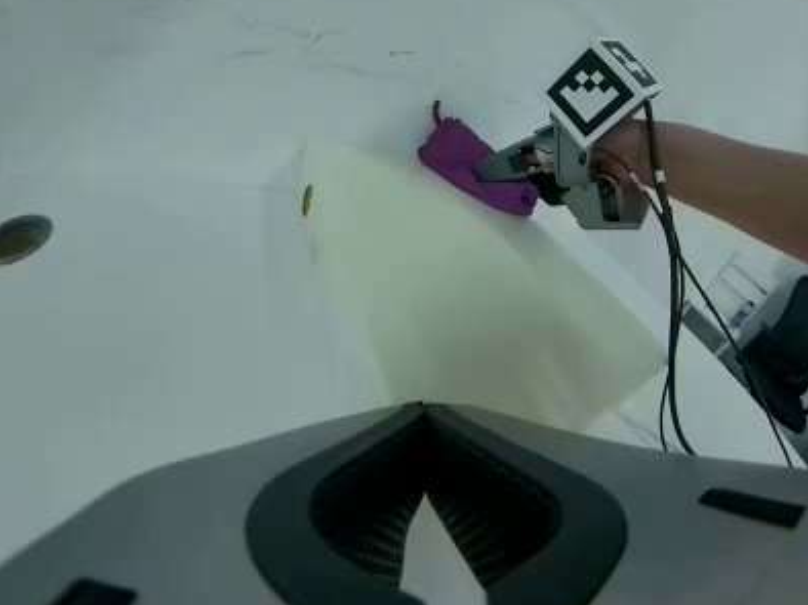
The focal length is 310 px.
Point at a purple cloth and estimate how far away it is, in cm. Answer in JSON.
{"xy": [464, 160], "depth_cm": 35.5}
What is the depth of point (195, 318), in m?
0.179
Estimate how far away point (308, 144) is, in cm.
31.6
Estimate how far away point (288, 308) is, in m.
0.216
